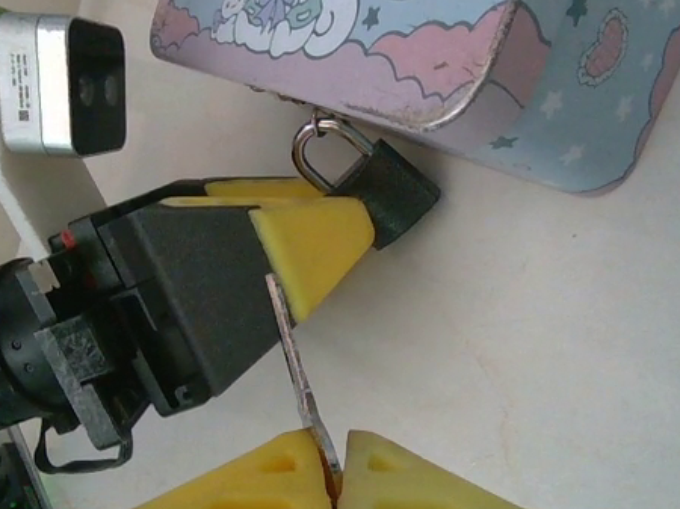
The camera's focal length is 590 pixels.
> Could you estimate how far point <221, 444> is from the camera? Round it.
I'd say 29 cm.
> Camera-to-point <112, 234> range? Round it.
It's 16 cm away.
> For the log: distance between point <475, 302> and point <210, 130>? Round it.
Roughly 21 cm.
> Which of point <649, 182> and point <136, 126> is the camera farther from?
Point <136, 126>, I'd say.
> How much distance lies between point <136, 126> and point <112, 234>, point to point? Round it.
Approximately 29 cm.
